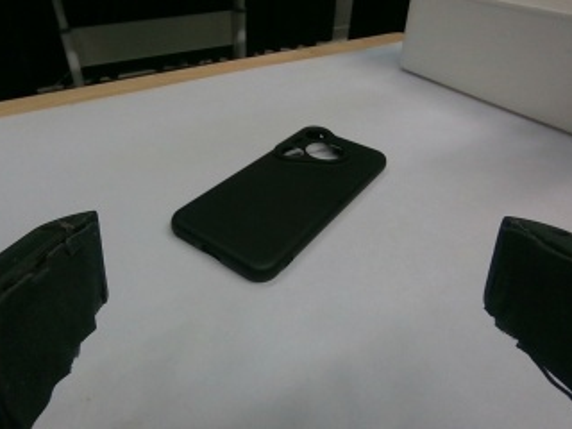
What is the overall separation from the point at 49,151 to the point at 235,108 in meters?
0.17

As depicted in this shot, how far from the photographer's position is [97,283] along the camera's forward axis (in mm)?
83

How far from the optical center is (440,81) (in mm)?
457

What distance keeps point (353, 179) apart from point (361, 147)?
0.05 metres

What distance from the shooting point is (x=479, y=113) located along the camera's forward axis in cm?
40.5

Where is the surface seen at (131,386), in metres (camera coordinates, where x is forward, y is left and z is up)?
(0.160, 0.066, -0.073)

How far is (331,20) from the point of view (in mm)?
2616

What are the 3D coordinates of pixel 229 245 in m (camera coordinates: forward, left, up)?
(0.217, 0.032, -0.018)

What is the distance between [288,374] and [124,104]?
321 millimetres

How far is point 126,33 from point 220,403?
1.72 meters

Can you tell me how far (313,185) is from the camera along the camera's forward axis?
27.0 cm

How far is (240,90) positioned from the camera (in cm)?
42.1

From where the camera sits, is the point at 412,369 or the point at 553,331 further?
the point at 412,369

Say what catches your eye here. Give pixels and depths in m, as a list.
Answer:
- black case (283, 202): 0.252 m

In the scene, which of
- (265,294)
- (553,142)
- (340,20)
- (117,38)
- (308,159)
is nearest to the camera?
(265,294)

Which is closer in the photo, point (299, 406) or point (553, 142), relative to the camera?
point (299, 406)

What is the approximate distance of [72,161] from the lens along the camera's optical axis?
292mm

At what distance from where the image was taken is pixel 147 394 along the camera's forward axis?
0.16 m
